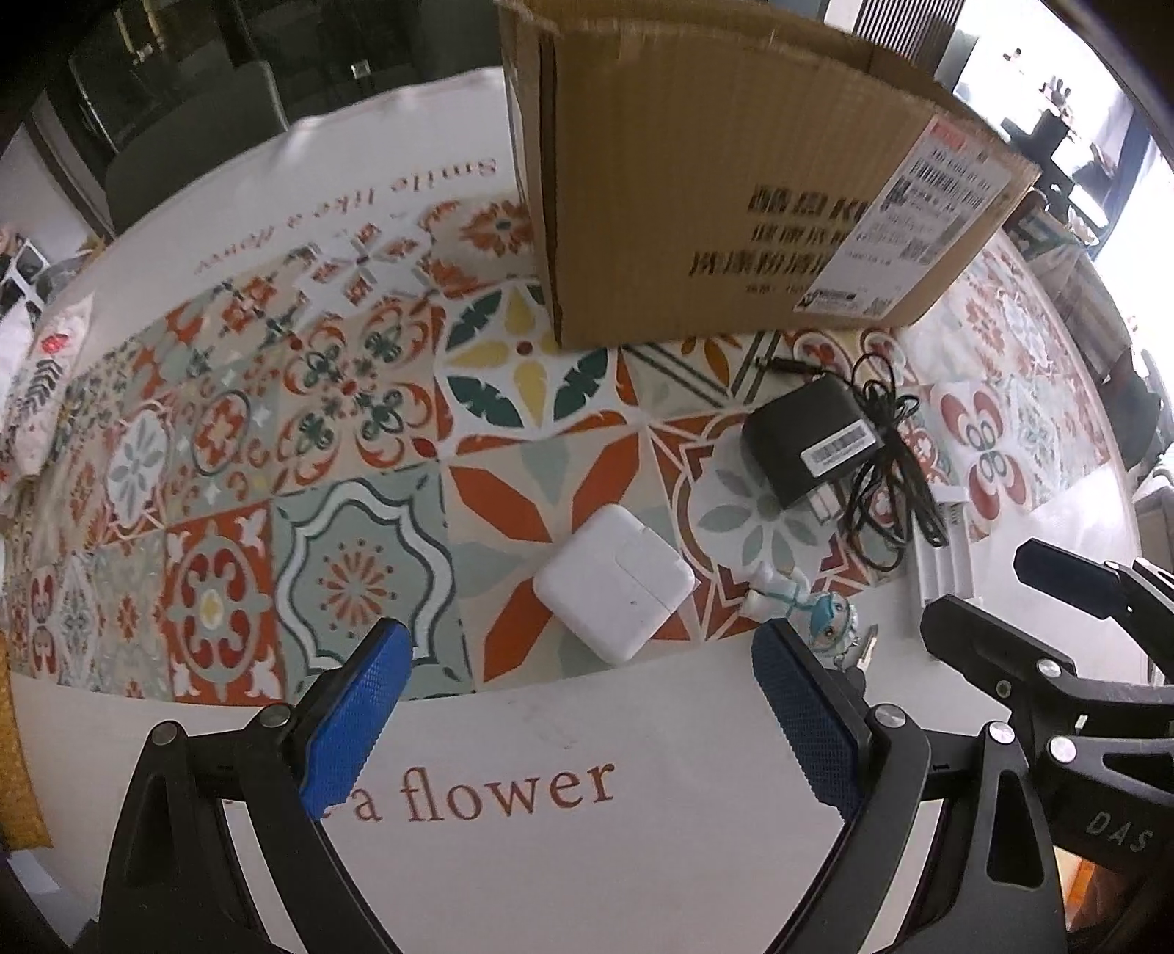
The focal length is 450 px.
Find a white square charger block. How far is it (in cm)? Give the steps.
Position in the image: (613, 581)
Edge pixels: (568, 538), (661, 625)
Apparent size = sqrt((661 - 568)**2 + (625 - 538)**2) = 127 px
True size ~ 4.4 cm
Distance = focal length * true size / apparent size = 450 * 4.4 / 127 = 15.6 cm
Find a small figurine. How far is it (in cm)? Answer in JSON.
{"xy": [776, 594], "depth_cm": 16.3}
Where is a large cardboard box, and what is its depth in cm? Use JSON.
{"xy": [706, 157], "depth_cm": 10.7}
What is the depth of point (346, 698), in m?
0.076
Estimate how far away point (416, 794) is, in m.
0.151
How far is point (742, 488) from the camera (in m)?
0.192
